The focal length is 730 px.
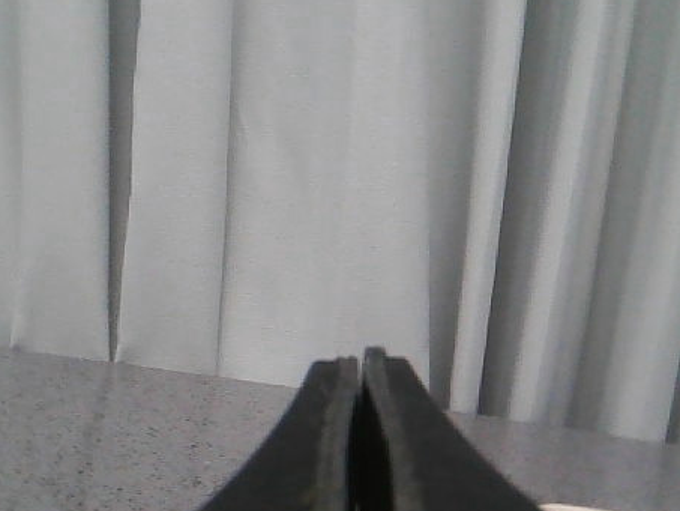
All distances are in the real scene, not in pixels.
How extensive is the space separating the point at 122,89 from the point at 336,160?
0.191m

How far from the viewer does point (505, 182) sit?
0.660 m

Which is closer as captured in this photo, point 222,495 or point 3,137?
point 222,495

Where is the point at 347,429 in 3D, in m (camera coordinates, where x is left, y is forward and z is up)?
(-0.001, 0.098, -0.023)

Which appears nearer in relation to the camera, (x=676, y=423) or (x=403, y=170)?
(x=403, y=170)

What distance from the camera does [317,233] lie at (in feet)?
2.115

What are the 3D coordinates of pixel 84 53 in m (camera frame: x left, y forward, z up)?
(0.208, 0.605, 0.165)

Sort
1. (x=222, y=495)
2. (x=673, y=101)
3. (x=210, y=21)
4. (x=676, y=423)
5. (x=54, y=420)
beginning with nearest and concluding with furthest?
(x=222, y=495)
(x=54, y=420)
(x=210, y=21)
(x=673, y=101)
(x=676, y=423)

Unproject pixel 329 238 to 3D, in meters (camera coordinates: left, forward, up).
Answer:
(0.009, 0.643, 0.015)

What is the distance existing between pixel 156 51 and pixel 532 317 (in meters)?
0.400

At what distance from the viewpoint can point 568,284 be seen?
66.6 centimetres

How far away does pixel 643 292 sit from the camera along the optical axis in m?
0.660

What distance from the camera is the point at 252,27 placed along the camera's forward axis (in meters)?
0.629

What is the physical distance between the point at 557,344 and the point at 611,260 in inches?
3.67

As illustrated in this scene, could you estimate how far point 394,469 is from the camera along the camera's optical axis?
0.084 meters

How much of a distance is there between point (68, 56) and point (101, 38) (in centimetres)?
3.0

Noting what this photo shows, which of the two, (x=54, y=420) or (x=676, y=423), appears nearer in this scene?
(x=54, y=420)

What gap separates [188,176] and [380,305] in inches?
7.82

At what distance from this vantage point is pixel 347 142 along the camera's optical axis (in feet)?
2.067

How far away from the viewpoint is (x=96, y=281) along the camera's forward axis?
2.088 ft

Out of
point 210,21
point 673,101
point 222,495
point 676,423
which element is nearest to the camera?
point 222,495

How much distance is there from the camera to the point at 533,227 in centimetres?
66.8

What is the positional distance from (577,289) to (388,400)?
0.612 meters
